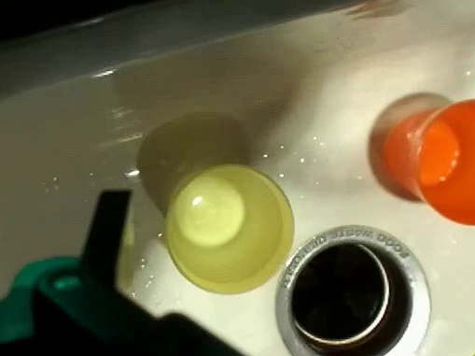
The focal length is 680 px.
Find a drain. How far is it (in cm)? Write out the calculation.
Pixel: (351, 308)
Edge pixels: (278, 293), (428, 299)
Size in pixels = √((428 - 278)² + (299 - 293)²) = 150 px
Physical size ≈ 10.8 cm
Depth = focal length · physical size / size in pixels = 680 · 10.8 / 150 = 49.0 cm
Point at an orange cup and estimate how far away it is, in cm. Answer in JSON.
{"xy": [463, 148], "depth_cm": 48.5}
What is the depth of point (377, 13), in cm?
47.9
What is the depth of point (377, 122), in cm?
48.6
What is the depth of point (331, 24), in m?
0.48
